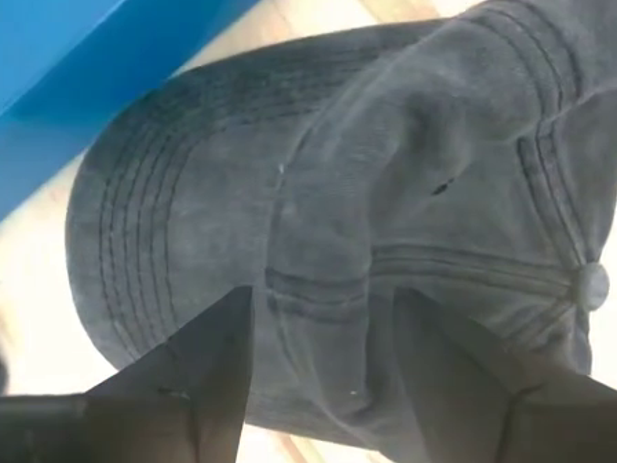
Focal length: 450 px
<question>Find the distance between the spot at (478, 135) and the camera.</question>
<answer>12.0 cm</answer>
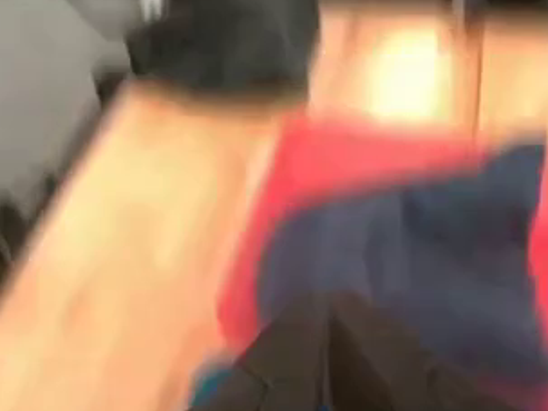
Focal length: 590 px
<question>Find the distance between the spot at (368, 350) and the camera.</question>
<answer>7.8 cm</answer>
